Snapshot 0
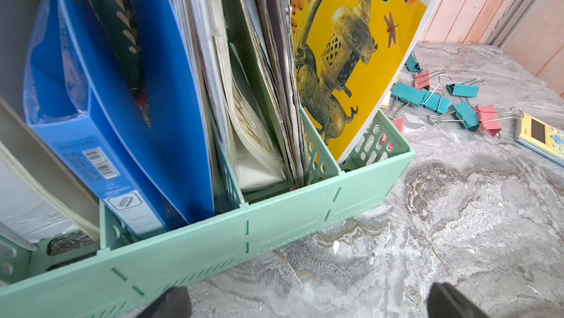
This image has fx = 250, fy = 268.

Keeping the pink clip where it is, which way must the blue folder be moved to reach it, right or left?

Right

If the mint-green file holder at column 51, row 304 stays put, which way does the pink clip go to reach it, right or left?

Left

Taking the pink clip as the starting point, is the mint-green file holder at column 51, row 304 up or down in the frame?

Down

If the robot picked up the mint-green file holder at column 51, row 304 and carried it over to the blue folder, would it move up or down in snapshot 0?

Up

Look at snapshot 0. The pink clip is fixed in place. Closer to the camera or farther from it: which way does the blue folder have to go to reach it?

Farther

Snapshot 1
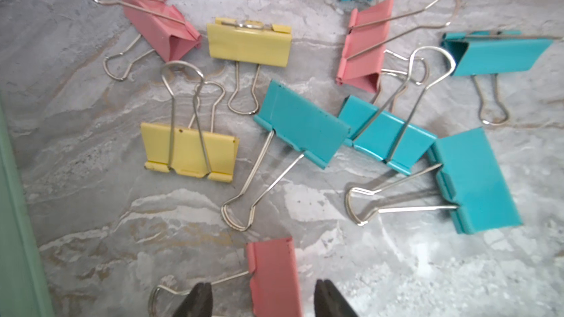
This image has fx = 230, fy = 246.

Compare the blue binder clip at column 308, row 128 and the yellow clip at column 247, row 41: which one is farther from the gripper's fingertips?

The yellow clip

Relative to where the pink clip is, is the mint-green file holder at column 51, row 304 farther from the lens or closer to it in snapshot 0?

Closer

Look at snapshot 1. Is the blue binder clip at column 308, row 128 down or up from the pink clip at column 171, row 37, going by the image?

Down

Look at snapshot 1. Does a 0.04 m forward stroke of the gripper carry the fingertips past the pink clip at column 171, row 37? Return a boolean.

False

